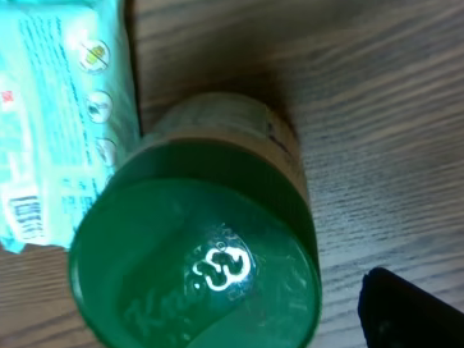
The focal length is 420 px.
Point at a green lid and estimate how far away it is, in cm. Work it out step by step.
Location: (197, 278)
Opposite edges: (70, 253), (313, 253)
Span in pixels = 313 − 70 = 243 px
Physical span ≈ 6.1 cm
Depth = focal length × physical span / span in pixels = 420 × 6.1 / 243 = 10.5 cm
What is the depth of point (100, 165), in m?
0.168
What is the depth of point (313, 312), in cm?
9.8
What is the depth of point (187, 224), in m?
0.099
